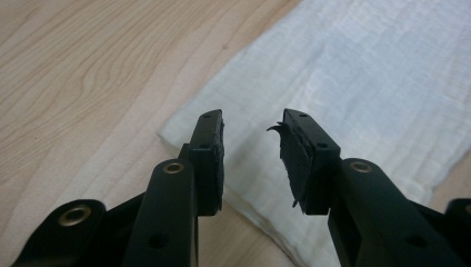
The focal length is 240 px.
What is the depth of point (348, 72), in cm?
16.1
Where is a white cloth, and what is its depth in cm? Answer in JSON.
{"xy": [360, 62], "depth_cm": 16.5}
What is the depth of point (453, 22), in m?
0.182
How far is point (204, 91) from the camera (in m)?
0.152
